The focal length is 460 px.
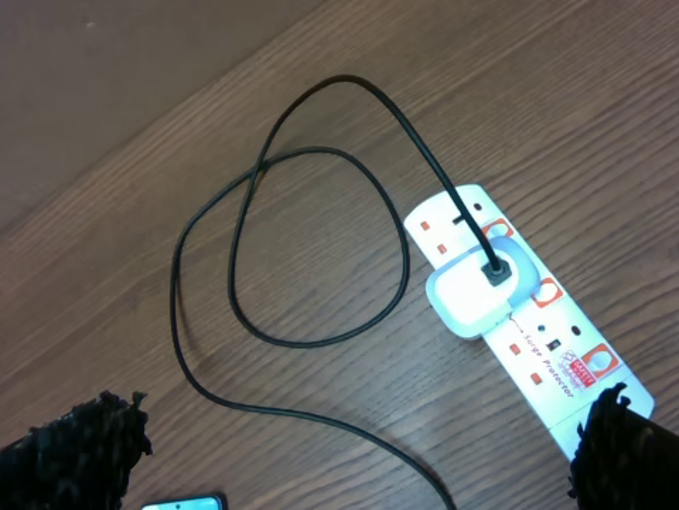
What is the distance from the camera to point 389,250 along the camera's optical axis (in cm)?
37.4

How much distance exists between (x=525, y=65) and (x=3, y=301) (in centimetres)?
56.1

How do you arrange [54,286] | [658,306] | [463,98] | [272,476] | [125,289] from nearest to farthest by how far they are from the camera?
[658,306]
[272,476]
[463,98]
[125,289]
[54,286]

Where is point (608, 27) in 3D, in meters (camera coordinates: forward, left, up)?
(0.364, -0.223, 0.188)

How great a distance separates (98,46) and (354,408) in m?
0.38

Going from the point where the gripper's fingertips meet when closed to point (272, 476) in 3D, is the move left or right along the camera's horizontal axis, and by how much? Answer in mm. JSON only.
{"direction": "left", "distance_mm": 56}

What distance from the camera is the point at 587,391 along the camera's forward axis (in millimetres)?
279

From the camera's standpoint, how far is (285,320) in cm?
38.7

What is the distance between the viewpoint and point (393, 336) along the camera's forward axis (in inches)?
13.94

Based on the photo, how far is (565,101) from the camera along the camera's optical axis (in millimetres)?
360

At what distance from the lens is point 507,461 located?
1.007ft

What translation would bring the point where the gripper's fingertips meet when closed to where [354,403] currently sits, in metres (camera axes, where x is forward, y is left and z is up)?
(0.256, -0.007, -0.079)

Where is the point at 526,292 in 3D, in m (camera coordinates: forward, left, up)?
(0.284, -0.119, -0.024)

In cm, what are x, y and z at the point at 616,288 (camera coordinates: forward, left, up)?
(31.3, -19.6, -2.4)

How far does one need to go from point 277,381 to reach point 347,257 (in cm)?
11.6

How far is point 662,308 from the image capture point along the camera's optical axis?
11.82 inches

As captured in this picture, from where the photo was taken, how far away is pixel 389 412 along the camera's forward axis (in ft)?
1.12

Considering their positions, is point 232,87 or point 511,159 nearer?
point 511,159

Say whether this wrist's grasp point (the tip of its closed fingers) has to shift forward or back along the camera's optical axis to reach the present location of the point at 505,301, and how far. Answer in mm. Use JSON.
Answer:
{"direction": "forward", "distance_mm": 187}

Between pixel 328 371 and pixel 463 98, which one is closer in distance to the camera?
pixel 328 371

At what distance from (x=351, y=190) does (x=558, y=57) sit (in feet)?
0.68

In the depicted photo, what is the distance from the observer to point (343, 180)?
40.4cm

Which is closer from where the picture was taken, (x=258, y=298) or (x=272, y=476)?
(x=272, y=476)

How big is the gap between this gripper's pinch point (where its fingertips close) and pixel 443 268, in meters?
0.22

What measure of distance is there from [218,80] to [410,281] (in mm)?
299

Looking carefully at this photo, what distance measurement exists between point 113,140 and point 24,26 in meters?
0.14

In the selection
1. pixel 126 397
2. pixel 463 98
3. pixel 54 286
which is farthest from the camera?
pixel 54 286
